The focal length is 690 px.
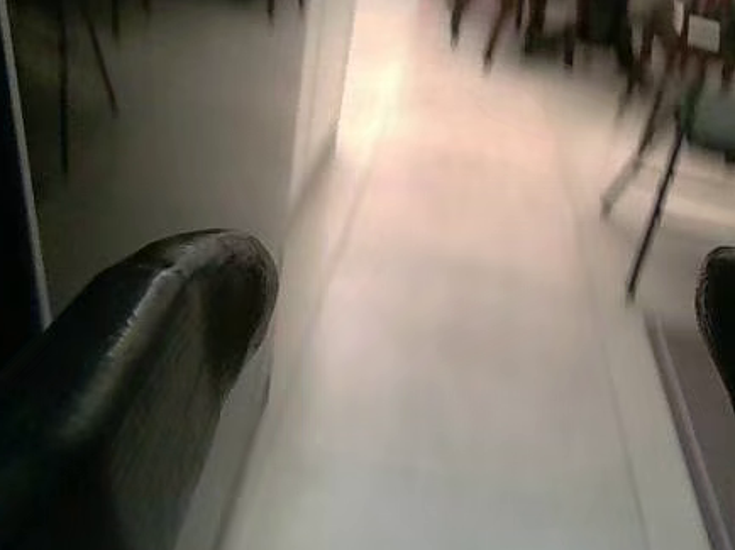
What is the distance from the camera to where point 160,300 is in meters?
0.075

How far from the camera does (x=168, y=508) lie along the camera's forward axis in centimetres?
7.6

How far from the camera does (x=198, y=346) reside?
0.264ft

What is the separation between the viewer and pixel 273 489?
0.976 m

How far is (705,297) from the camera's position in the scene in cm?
9.8

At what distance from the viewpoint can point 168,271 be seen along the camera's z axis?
79 millimetres

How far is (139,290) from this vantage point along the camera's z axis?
0.246ft

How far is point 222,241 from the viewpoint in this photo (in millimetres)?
92

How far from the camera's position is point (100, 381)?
0.064 m
